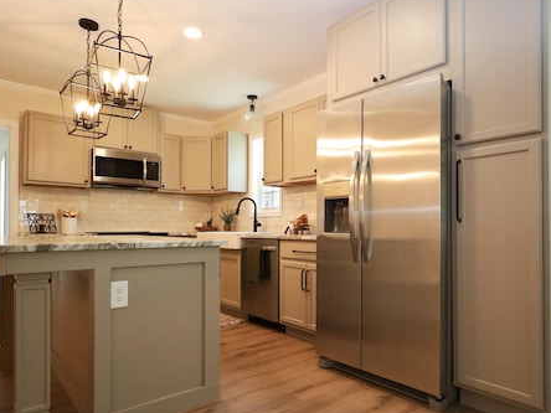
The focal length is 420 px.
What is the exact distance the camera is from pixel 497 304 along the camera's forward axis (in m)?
2.03

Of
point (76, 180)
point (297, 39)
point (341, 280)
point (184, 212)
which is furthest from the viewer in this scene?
point (184, 212)

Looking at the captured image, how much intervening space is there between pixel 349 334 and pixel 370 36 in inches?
78.1

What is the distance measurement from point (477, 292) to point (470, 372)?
431 millimetres

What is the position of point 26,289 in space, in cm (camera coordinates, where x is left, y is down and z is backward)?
(105, 35, -185)

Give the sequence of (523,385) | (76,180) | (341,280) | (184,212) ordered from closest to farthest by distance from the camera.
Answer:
1. (523,385)
2. (341,280)
3. (76,180)
4. (184,212)

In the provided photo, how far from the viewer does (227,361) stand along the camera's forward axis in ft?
9.94

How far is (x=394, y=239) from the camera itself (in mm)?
2387

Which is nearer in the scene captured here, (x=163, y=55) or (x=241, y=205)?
(x=163, y=55)

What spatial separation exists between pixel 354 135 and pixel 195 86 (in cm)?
278

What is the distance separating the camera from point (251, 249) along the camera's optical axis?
13.5 ft

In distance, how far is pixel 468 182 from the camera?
2167mm

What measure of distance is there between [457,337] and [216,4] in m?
2.77

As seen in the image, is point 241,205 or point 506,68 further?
point 241,205

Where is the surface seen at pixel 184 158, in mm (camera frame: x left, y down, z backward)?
(1237, -663, -5825)

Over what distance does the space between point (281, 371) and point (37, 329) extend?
1536mm

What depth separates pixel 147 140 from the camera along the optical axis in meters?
5.54

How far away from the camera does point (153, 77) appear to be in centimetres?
463

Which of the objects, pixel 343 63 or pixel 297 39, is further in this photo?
pixel 297 39

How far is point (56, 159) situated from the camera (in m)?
4.85

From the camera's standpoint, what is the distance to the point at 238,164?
18.2 feet

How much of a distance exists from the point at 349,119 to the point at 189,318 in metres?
1.57

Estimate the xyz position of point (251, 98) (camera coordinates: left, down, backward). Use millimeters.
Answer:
(291, -1349, -5241)
